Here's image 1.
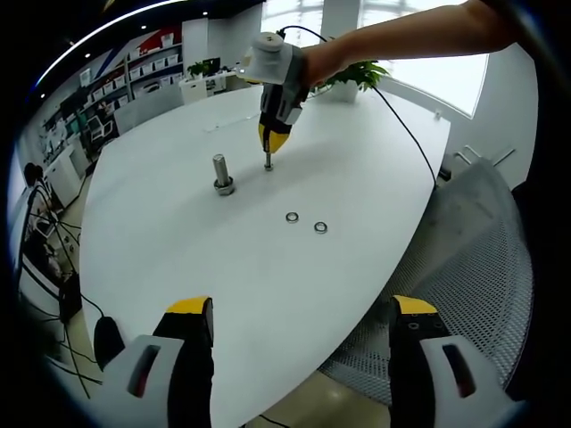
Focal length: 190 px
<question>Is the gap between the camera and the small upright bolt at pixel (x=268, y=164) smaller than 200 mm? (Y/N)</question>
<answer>N</answer>
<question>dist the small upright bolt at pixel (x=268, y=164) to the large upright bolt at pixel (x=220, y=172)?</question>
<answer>100 mm</answer>
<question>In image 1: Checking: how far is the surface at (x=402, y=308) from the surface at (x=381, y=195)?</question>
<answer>266 mm</answer>
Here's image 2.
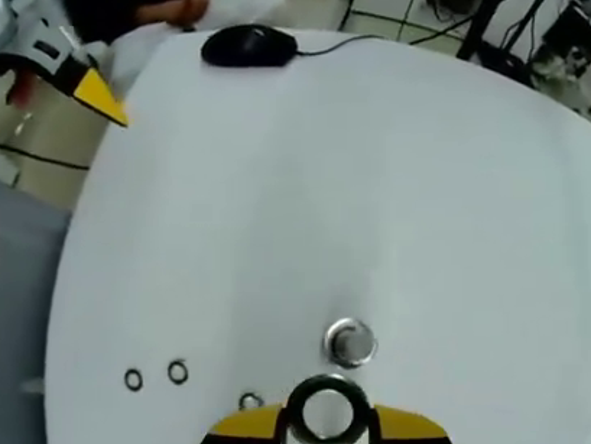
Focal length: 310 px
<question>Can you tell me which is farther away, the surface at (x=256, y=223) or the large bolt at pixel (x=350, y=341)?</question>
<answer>The surface at (x=256, y=223)</answer>
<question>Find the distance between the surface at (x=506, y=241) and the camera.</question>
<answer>233 mm</answer>
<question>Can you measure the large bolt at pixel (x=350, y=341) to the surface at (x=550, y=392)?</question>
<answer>226 mm</answer>
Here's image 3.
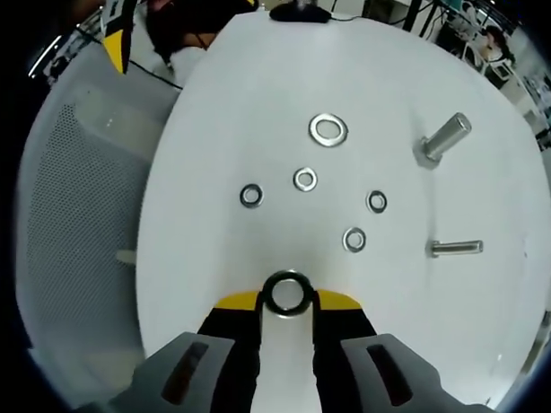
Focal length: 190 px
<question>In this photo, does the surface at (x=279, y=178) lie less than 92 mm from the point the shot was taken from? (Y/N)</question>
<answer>N</answer>
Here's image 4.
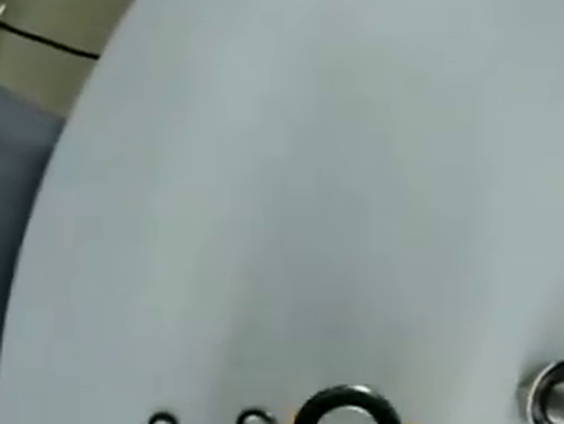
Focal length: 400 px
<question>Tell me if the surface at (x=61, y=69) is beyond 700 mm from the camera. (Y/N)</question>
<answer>Y</answer>
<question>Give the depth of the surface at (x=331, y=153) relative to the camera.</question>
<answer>180 mm</answer>
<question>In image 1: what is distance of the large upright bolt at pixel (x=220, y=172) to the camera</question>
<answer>269 mm</answer>
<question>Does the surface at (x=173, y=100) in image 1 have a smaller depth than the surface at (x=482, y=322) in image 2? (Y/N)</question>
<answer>N</answer>
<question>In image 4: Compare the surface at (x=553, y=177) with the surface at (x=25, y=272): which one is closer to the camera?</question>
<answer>The surface at (x=553, y=177)</answer>
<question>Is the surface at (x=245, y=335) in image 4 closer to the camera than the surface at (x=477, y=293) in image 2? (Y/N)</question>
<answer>Y</answer>
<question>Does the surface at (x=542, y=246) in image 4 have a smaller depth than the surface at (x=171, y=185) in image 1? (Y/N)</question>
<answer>Y</answer>
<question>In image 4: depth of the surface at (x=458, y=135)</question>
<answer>173 mm</answer>
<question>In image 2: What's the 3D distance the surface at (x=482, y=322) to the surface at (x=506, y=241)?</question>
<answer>82 mm</answer>
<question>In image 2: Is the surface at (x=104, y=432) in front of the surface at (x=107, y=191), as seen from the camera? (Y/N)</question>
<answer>Y</answer>
